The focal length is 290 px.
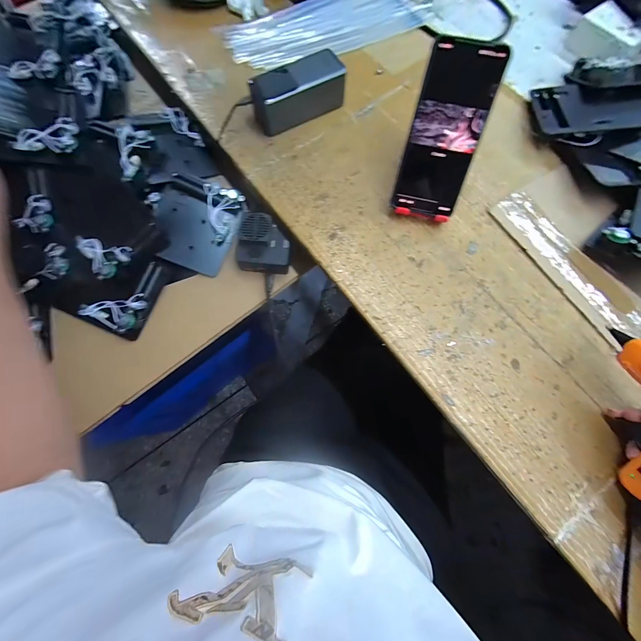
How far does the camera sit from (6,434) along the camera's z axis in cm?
23.2

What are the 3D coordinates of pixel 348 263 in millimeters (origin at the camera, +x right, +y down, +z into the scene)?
(35, -71, 364)

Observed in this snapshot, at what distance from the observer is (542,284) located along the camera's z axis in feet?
1.164

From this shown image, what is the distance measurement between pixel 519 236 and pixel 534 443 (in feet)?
0.808

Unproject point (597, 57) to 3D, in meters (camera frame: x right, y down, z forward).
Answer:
(0.420, -0.399, 0.445)

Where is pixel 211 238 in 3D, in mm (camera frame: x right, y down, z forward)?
(-157, -119, 425)

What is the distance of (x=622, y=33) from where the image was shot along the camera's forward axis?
432mm

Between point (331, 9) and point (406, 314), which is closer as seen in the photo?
point (406, 314)

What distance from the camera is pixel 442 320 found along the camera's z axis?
346 mm

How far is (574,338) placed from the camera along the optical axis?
337mm

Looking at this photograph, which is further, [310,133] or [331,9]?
[331,9]

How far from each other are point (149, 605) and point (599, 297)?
0.491m

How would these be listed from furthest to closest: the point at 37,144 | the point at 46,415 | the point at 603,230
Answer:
the point at 37,144 > the point at 603,230 > the point at 46,415

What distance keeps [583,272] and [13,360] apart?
58.0 cm

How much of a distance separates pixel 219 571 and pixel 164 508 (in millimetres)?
1069

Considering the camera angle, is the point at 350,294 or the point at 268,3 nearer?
the point at 350,294

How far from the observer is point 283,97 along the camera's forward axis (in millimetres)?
385

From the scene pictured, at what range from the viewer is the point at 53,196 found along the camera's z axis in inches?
15.68

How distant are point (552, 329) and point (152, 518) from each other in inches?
49.71

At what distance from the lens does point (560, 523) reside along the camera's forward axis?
0.931 feet

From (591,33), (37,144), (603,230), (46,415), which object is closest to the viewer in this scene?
(46,415)

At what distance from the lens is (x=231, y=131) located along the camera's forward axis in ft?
1.398

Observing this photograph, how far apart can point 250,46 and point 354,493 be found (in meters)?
0.692
